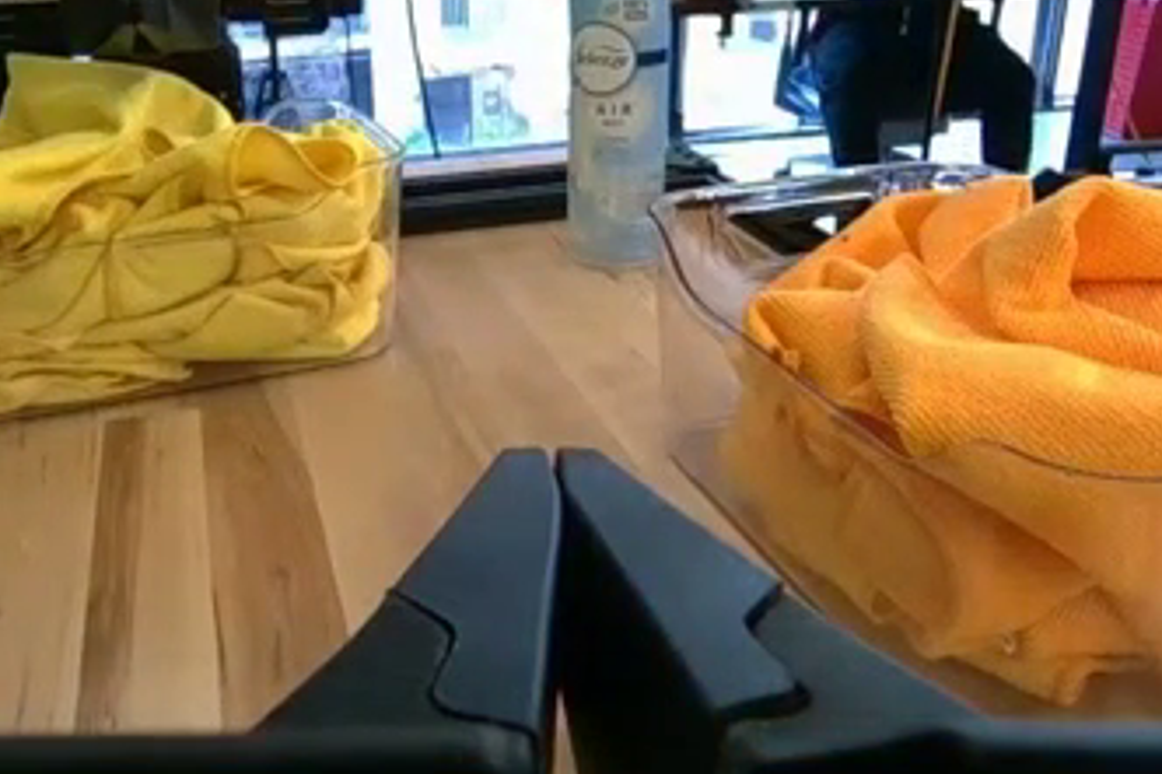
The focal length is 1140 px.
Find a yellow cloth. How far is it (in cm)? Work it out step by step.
Position in the image: (148, 232)
Edge pixels: (141, 71), (141, 387)
Span in pixels = 387 - 71 = 316 px
Actual span ~ 14.9 cm
Distance from the camera = focal length * actual span / span in pixels = 1140 * 14.9 / 316 = 53.8 cm
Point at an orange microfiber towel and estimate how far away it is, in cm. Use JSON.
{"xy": [1100, 341], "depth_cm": 32.0}
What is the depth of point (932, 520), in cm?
32.2
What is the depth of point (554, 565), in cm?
8.1
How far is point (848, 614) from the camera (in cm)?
38.4
